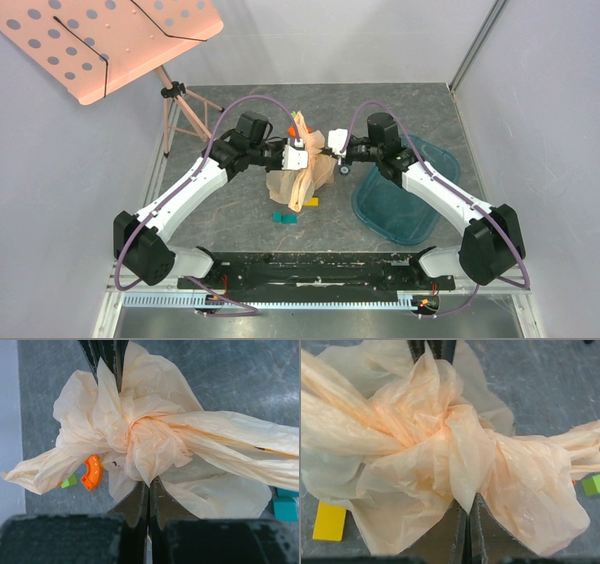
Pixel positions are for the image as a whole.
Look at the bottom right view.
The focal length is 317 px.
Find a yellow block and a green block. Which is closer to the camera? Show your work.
Yellow block: at (329, 521), depth: about 29.6 cm
Green block: at (595, 485), depth: about 44.9 cm
Depths: 29.6 < 44.9
Answer: yellow block
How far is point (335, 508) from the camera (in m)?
0.300
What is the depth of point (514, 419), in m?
0.450
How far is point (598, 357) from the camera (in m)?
0.586
